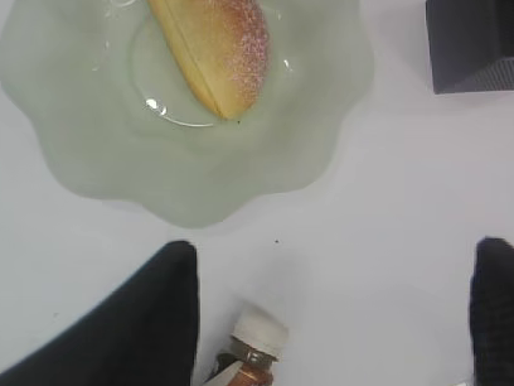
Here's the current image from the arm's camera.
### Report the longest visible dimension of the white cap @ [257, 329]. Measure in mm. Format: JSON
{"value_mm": 32}

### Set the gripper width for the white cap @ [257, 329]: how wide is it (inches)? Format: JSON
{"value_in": 0.9}

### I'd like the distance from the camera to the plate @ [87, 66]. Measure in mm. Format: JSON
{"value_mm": 398}

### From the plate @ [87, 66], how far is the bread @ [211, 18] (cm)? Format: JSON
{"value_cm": 9.3}

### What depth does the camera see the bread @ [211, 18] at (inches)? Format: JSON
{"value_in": 14.5}

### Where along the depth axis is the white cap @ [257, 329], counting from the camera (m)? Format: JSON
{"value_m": 0.373}

